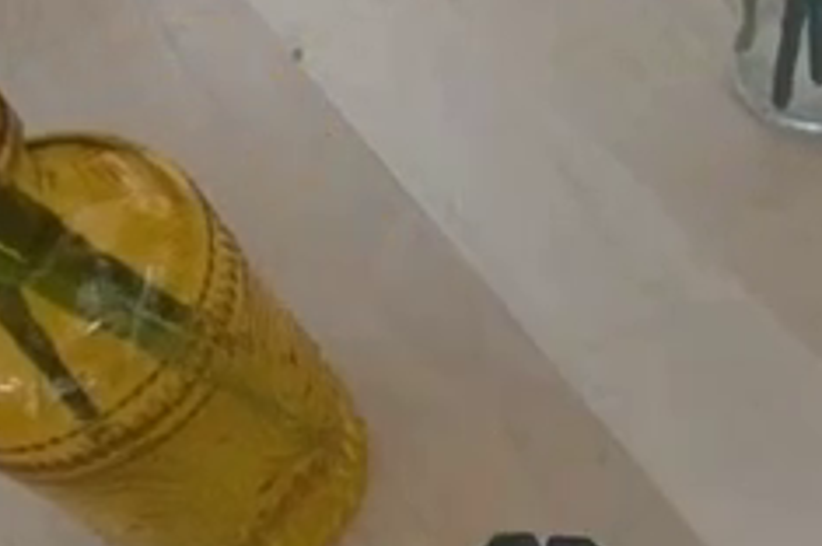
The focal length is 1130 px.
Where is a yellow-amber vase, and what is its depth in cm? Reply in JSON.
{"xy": [176, 425], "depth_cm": 20.0}
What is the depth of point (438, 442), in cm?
26.8
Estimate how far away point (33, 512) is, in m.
0.289
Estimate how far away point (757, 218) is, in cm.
27.3
